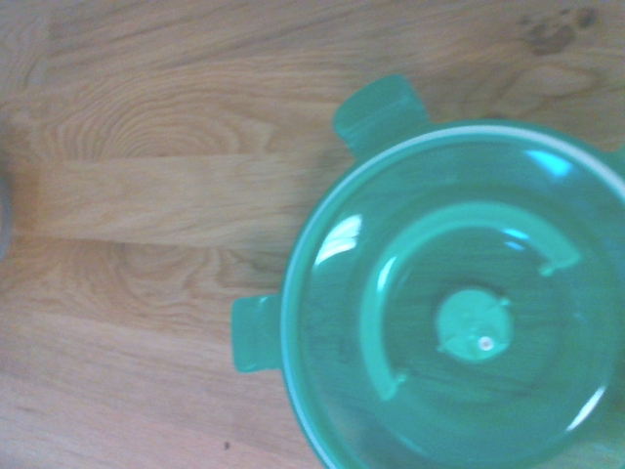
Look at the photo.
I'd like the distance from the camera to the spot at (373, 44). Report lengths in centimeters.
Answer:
Roughly 27.6 centimeters
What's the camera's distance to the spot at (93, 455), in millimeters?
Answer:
Roughly 372 millimeters
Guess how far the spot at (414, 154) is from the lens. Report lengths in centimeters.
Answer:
Roughly 23.2 centimeters
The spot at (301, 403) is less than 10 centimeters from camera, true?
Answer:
No
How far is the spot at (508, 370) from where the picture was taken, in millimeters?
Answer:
Roughly 241 millimeters
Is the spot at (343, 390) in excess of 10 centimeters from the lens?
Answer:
Yes
